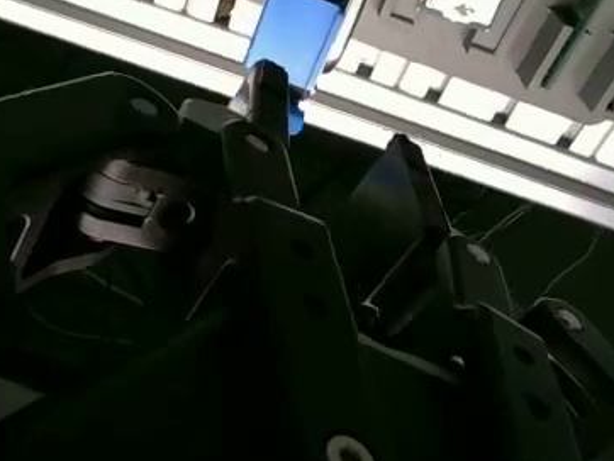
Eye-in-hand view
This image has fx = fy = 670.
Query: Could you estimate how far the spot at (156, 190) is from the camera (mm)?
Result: That's 104 mm.
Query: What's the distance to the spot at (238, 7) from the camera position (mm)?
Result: 331 mm.
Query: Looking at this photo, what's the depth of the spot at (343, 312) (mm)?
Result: Roughly 85 mm from the viewpoint.
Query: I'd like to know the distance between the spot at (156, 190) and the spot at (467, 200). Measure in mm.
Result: It comes to 1326 mm.
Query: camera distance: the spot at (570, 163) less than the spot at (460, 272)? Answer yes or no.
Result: no
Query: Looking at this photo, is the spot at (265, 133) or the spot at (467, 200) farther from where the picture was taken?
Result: The spot at (467, 200) is further away.
